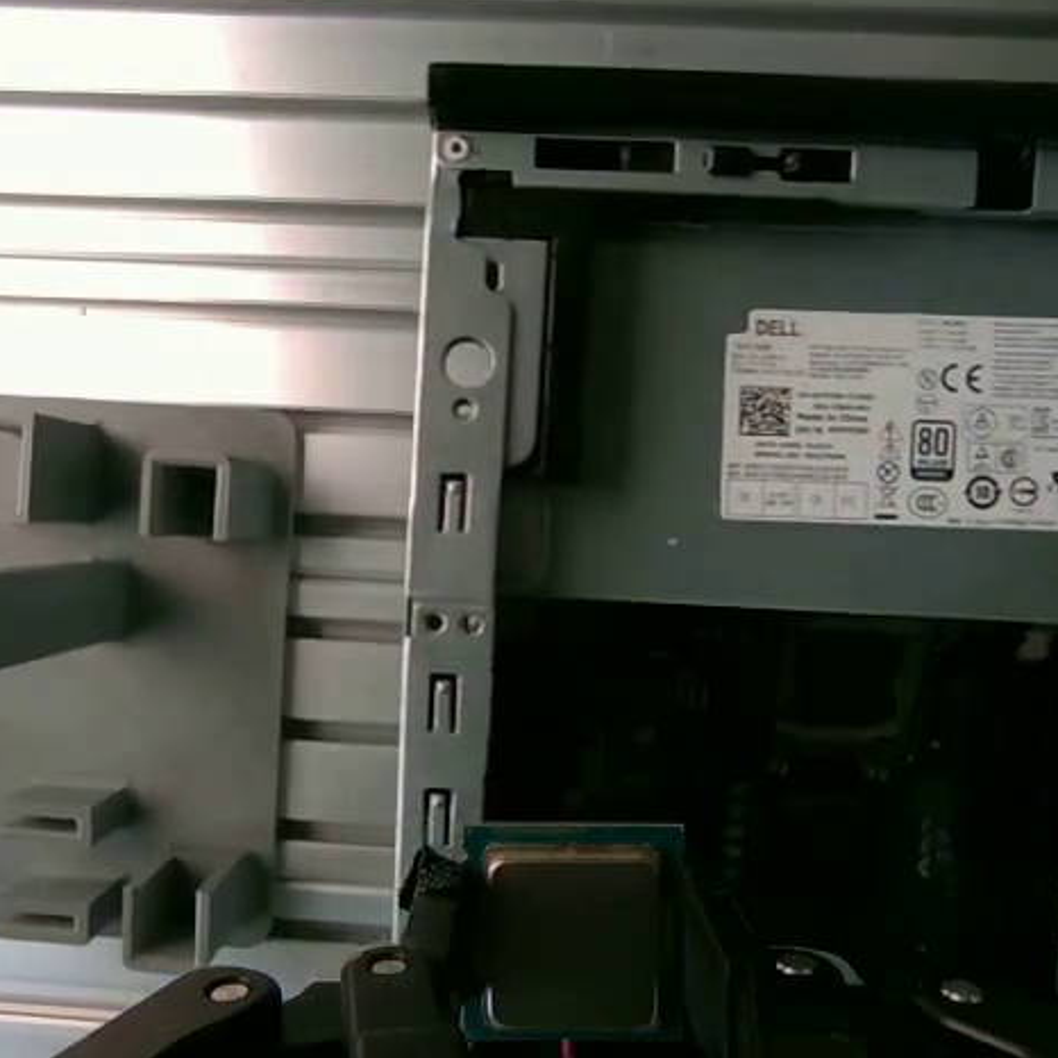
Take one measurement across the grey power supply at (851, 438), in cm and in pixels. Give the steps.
Actual size: about 7.8 cm
Edges: (843, 612), (862, 225)
Size in pixels = sqrt((862 - 843)^2 + (612 - 225)^2) = 387 px
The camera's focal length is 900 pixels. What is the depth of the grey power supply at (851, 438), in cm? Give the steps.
Depth = focal length * actual size / size in pixels = 900 * 7.8 / 387 = 18.1 cm
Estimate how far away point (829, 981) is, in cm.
10.8
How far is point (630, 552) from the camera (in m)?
0.184
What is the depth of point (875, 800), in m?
0.322
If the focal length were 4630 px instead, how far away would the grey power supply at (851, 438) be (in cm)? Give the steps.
Depth = focal length * actual size / size in pixels = 4630 * 7.8 / 387 = 93.3 cm
